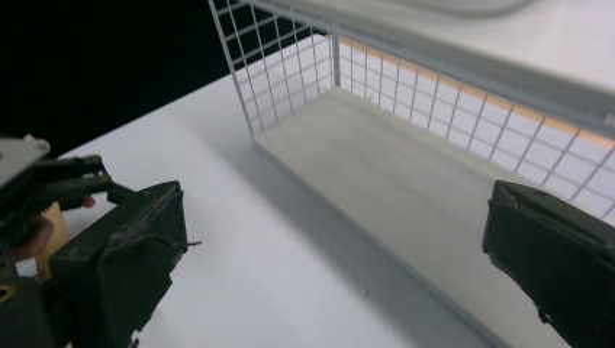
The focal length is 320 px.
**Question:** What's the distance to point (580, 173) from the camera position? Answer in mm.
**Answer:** ~324 mm.

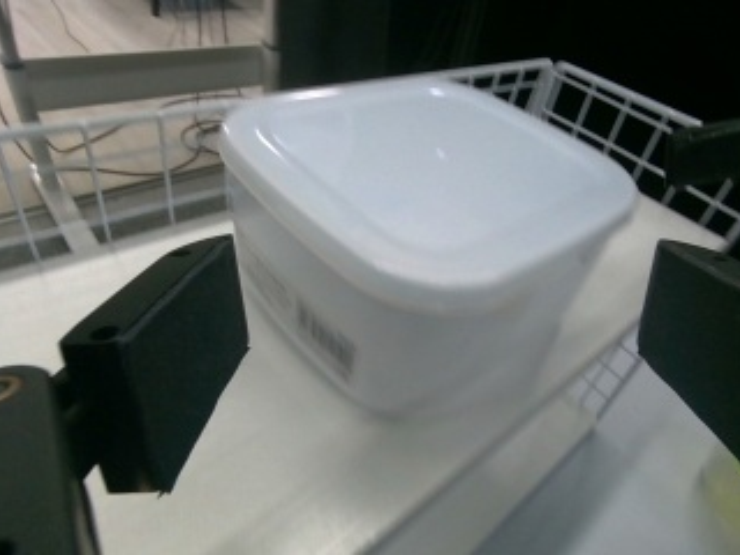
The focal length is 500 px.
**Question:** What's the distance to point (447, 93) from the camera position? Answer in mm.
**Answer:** ~217 mm.

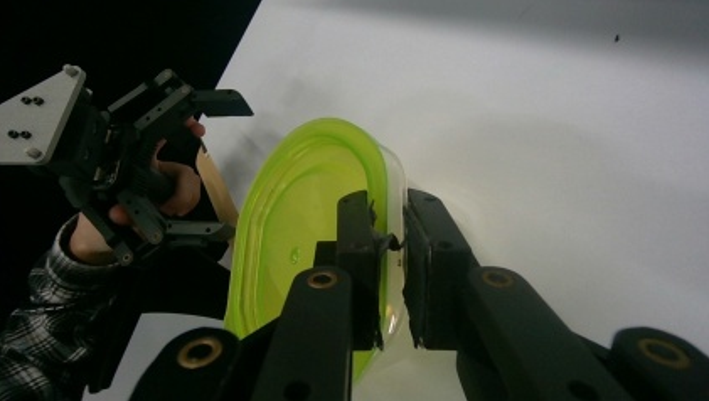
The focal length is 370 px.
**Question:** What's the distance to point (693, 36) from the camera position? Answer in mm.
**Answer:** ~123 mm.

